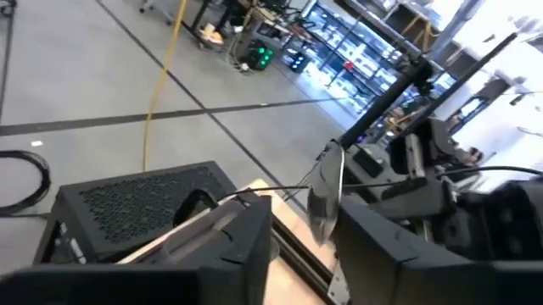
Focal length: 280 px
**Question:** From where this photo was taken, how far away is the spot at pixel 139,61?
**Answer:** 266.0 cm

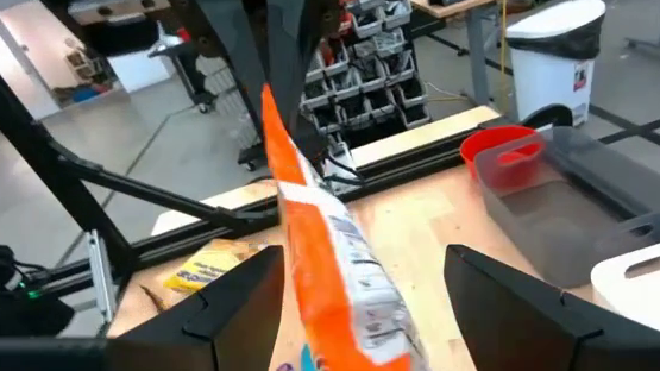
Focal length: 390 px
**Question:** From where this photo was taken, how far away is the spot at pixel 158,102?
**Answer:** 483.4 cm

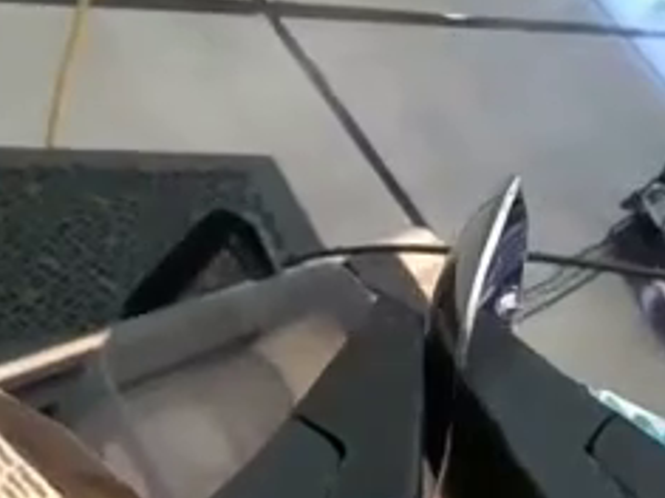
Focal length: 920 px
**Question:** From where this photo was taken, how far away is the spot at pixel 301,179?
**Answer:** 229.8 cm

